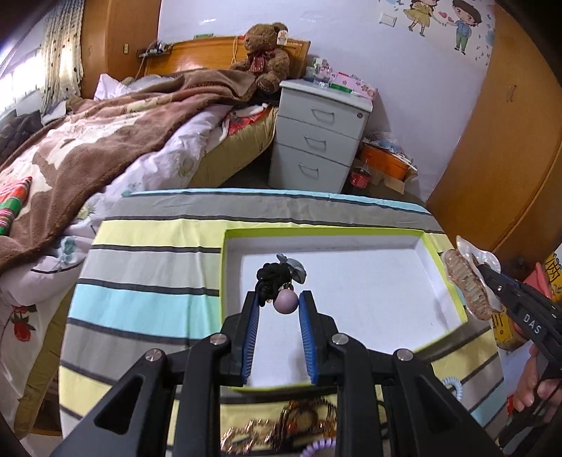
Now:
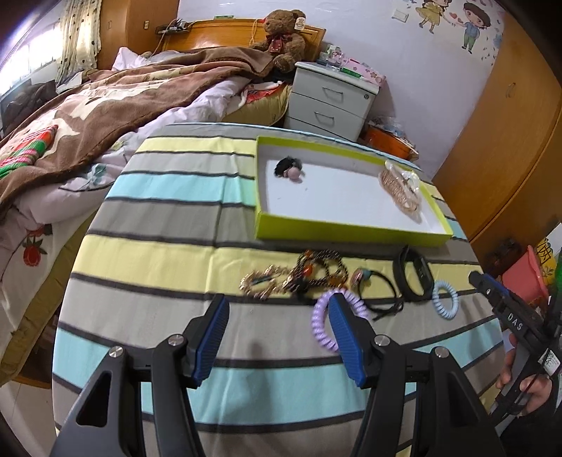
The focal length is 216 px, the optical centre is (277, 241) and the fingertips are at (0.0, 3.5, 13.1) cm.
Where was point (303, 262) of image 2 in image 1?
[286, 416]
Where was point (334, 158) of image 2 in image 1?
[329, 238]
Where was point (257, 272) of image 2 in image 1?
[237, 430]
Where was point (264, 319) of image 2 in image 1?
out of view
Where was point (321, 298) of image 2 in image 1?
[309, 445]
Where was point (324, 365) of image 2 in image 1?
out of view
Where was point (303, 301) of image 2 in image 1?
[288, 449]
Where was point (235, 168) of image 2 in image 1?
[201, 279]
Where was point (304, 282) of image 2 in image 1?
[288, 438]
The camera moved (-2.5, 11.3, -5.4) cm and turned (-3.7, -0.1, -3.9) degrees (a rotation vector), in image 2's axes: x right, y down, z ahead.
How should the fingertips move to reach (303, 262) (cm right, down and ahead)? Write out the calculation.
In image 1: (286, 416)
Lens distortion: too large to triangulate
Depth by eye ≈ 19.2 cm
Right of the camera = (x - centre x) · depth / focal length = (303 - 277) · 19.2 / 216 = 2.3 cm
Down from the camera = (y - centre y) · depth / focal length = (262 - 241) · 19.2 / 216 = 1.9 cm
From the fingertips = (right, down, depth) - fingertips = (2.3, 1.9, 19.2) - (0.0, 3.5, 13.1) = (2.3, -1.6, 6.1) cm
Between the fingers? no
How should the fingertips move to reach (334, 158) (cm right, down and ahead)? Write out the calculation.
In image 1: (329, 238)
Lens distortion: too large to triangulate
Depth by eye ≈ 30.3 cm
Right of the camera ≈ 8.6 cm
Down from the camera ≈ -12.7 cm
From the fingertips = (right, down, depth) - fingertips = (8.6, -12.7, 30.3) - (0.0, 3.5, 13.1) = (8.6, -16.2, 17.2) cm
Between the fingers? no
